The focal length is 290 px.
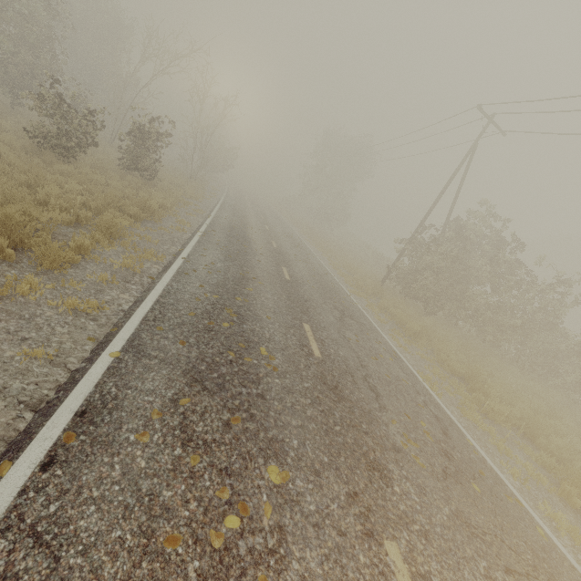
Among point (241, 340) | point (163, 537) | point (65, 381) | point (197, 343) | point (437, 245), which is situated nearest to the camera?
point (163, 537)

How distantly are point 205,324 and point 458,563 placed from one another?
4.92 m

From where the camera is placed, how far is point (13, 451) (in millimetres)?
2578

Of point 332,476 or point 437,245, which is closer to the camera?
point 332,476

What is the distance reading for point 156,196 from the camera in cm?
1275

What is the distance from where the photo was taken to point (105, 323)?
4.71 metres

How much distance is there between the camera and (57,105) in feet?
36.9

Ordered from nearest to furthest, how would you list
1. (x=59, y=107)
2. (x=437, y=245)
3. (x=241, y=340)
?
(x=241, y=340) → (x=59, y=107) → (x=437, y=245)

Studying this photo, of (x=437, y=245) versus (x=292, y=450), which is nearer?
(x=292, y=450)

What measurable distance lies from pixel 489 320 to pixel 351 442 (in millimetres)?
14447

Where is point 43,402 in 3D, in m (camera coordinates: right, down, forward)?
(-2.66, 1.21, 3.13)

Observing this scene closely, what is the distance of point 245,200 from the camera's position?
108 feet

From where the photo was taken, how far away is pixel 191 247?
9.65 meters

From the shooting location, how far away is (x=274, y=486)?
10.5 ft

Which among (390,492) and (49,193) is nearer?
(390,492)

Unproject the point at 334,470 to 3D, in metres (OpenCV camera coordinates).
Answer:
(0.56, 2.31, 3.75)

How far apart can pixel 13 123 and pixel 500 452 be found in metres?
24.7

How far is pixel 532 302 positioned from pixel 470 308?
2.71m

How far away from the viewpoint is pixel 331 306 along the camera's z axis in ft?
33.9

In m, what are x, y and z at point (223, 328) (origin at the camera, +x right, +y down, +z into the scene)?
(-1.33, 0.76, 5.76)

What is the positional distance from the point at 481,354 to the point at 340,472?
14.3 m
